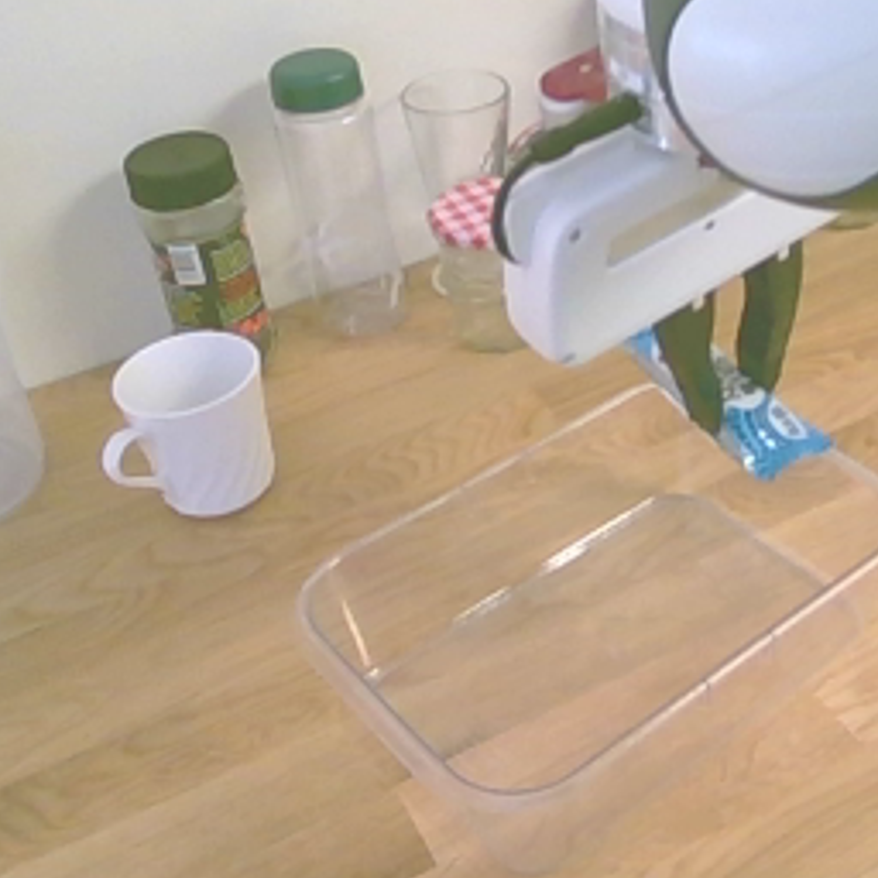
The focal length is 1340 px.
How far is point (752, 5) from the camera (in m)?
0.325
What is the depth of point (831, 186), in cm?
35.0
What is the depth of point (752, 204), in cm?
53.6
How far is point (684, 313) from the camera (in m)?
0.564
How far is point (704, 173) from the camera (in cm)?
50.9
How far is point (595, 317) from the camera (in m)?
0.519
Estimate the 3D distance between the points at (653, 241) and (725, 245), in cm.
4.0
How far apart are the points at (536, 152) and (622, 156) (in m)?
0.037
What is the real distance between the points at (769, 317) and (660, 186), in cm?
12.2
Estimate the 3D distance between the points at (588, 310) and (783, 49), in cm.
20.1
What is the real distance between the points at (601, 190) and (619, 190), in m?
0.007
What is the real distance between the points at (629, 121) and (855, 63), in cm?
17.7
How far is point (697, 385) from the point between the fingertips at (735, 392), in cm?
3.0
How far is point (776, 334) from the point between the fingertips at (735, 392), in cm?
4.1
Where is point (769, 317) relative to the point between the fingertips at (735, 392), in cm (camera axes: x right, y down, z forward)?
1.1, -3.3, -3.8
